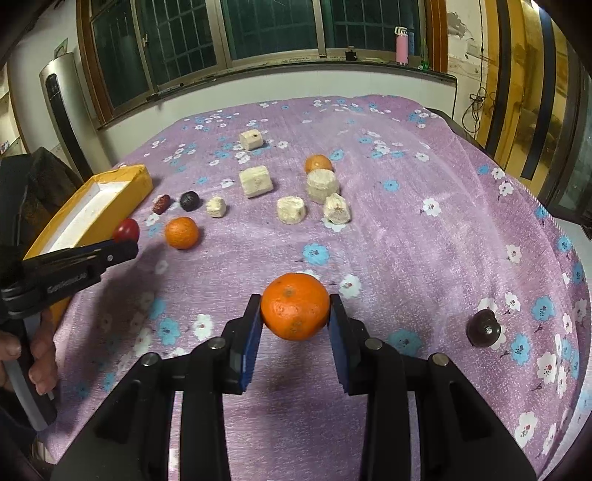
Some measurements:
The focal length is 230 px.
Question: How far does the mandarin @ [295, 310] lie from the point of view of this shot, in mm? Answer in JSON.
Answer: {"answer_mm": 94}

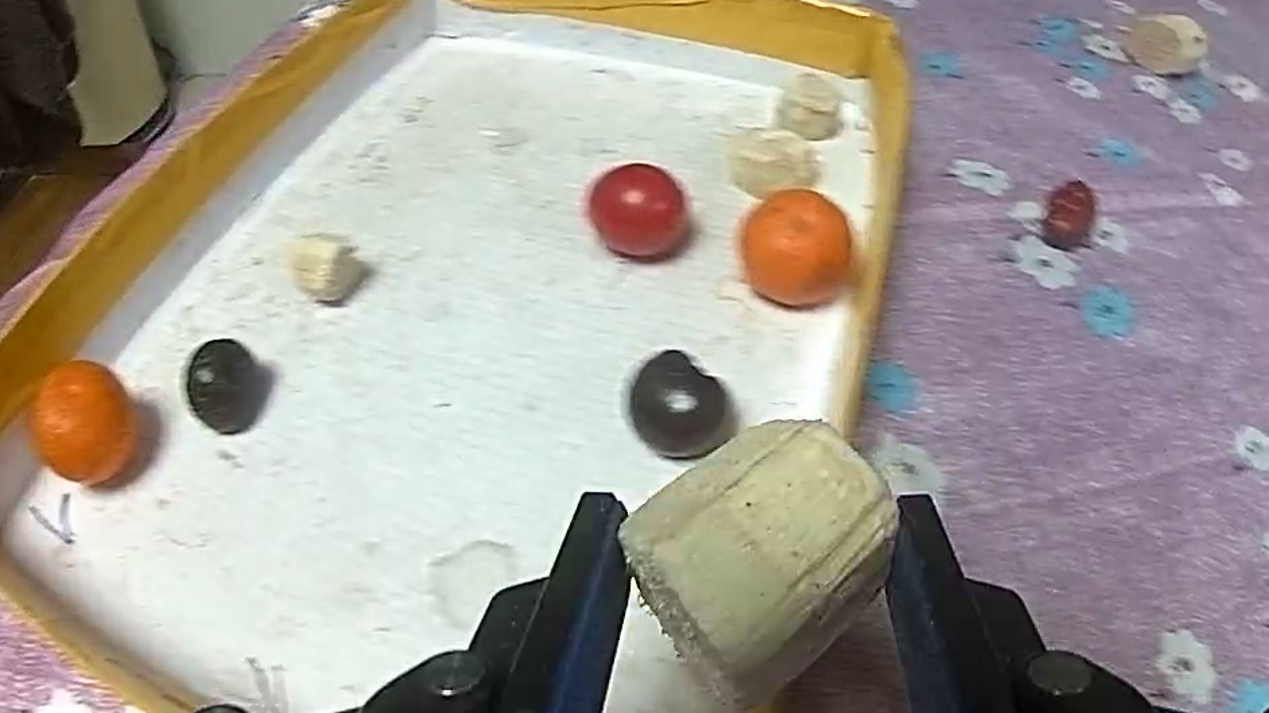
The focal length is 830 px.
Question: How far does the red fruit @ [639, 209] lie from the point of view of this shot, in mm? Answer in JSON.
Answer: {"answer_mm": 244}

